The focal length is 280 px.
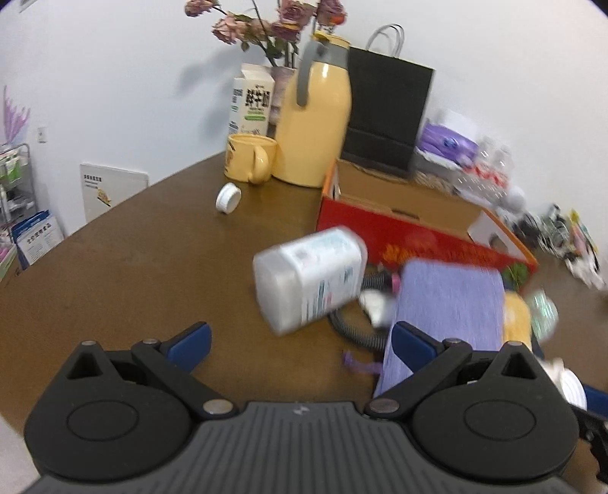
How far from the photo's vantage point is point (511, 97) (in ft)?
1.798

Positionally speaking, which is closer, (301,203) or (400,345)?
(400,345)

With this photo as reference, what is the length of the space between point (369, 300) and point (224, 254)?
16.4 centimetres

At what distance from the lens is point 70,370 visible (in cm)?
6.2

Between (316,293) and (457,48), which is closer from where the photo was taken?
(316,293)

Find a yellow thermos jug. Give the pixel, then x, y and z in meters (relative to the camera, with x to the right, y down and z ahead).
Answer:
(315,125), at (0.026, -0.239, 0.491)

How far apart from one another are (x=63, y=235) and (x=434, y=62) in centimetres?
181.5

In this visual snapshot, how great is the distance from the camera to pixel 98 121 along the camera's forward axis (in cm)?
80.9

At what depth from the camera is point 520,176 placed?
651mm

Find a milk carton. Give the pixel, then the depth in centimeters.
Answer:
(253, 101), 55.6 centimeters

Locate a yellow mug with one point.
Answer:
(249, 158)

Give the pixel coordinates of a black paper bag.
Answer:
[388, 118]

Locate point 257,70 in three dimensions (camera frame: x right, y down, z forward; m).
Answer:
(-0.102, -0.418, 0.543)

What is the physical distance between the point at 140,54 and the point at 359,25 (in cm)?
71.4

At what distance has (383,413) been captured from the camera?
0.186 ft

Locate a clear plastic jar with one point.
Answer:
(312, 281)

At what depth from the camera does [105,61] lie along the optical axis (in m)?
0.683

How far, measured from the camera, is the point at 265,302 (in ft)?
0.711

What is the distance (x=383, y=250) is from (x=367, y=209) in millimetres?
57

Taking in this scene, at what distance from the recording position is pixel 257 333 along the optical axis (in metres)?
0.225

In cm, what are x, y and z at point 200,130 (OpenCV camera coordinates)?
(-31.6, -38.5, 78.3)

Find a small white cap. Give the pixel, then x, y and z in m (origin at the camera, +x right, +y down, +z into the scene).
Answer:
[228, 198], at (-0.099, -0.076, 0.370)
